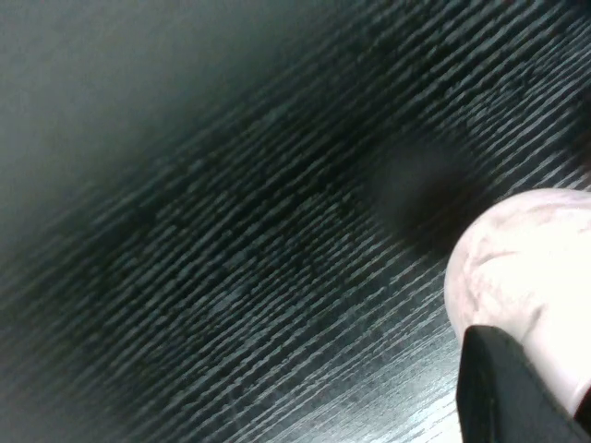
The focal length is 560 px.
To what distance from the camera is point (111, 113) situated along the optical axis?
0.20 meters

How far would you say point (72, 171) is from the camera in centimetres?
20.2

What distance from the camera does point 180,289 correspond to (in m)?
0.21

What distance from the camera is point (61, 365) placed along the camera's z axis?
8.43 inches

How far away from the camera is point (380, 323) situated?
0.700 ft

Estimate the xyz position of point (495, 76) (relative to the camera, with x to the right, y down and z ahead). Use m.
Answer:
(0.069, -0.053, 0.199)

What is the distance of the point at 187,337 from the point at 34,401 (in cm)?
6.4

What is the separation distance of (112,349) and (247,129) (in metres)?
0.10

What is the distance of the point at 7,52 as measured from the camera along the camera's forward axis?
194mm

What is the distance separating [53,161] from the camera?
0.660ft

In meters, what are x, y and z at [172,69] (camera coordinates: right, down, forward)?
(-0.044, -0.055, 0.196)

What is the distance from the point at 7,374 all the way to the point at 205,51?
0.14 metres

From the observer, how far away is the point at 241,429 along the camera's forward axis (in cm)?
7.7

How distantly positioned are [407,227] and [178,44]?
104 millimetres
